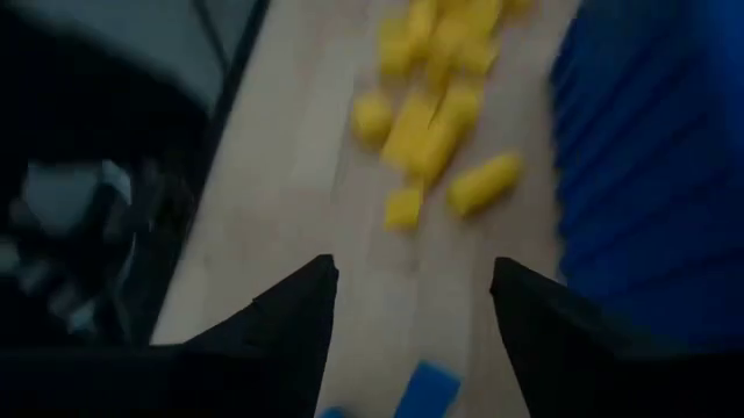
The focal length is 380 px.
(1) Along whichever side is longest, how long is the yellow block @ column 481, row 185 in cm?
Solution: 7.1
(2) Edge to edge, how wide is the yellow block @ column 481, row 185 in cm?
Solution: 3.1
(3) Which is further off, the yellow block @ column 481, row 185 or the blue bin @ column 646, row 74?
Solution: yellow block
